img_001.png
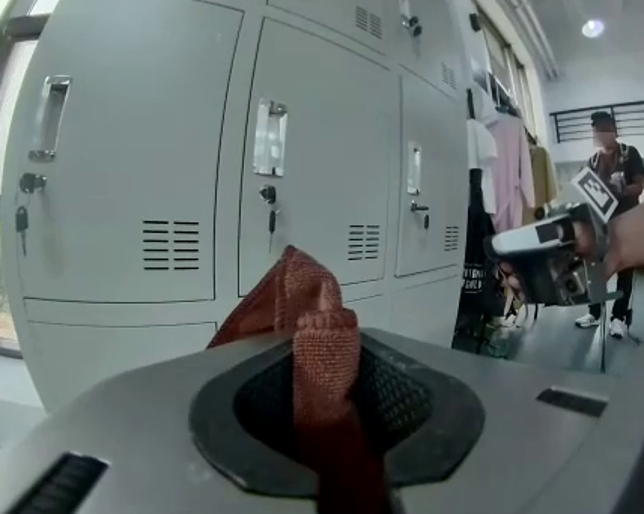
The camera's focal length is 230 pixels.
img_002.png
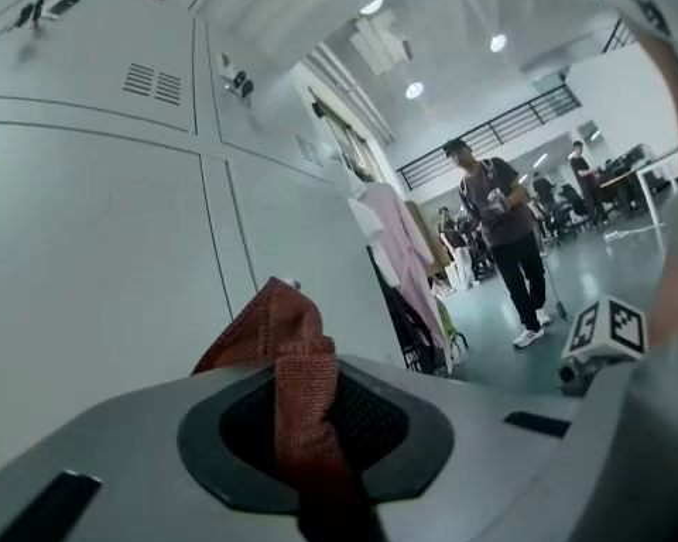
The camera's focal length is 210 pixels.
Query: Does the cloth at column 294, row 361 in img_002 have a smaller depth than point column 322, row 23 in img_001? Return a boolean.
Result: true
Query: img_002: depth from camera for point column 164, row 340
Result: around 11.0cm
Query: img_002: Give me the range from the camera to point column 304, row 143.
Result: around 37.4cm
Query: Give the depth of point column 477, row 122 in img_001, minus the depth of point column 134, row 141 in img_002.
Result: 79.1cm
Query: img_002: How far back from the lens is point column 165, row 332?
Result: around 11.2cm
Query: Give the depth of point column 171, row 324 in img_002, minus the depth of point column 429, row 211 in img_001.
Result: -34.4cm
